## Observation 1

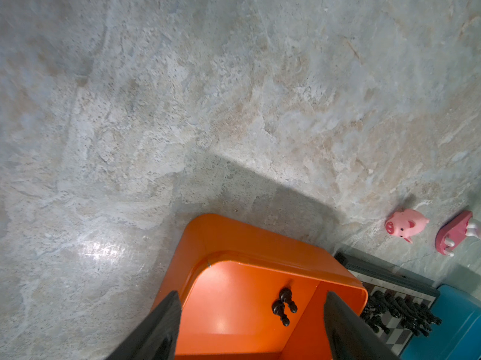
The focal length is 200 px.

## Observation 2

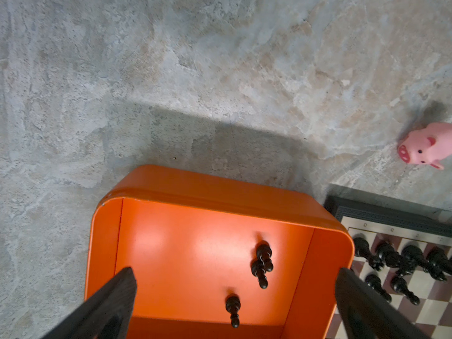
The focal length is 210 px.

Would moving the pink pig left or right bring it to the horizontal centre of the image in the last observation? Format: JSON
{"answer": "left"}
